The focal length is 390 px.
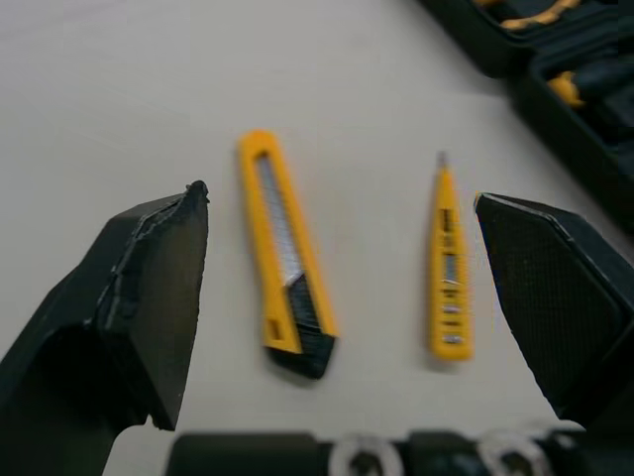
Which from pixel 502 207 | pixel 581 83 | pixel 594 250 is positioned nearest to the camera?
pixel 594 250

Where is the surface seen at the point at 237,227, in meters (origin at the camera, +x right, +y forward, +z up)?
(-0.046, 0.224, 0.006)

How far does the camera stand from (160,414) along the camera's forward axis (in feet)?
0.212

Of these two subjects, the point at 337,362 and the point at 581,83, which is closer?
the point at 337,362

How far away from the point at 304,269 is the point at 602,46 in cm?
26.2

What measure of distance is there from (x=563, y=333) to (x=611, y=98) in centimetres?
24.7

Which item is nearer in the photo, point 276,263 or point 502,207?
point 502,207

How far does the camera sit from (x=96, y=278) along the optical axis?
0.059 metres

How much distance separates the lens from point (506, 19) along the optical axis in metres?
0.282

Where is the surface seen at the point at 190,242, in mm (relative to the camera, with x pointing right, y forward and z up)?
(-27, 84, -1)

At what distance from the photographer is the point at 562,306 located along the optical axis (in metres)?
0.066

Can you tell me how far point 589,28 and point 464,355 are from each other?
10.21 inches

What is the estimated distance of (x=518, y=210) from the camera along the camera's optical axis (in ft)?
0.264

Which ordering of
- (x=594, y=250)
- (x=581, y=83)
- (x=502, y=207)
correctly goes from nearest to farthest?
1. (x=594, y=250)
2. (x=502, y=207)
3. (x=581, y=83)

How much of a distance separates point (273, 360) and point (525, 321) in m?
0.133

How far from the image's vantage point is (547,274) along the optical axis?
70 mm

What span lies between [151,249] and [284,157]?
0.637 ft

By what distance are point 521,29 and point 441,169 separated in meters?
0.130

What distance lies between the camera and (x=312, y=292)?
197 millimetres

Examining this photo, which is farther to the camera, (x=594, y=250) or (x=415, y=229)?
(x=415, y=229)

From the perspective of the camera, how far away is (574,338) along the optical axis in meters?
0.063

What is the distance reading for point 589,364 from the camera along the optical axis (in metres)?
0.060

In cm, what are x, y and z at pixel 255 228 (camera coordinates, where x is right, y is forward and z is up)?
(-3.5, 22.0, 0.5)
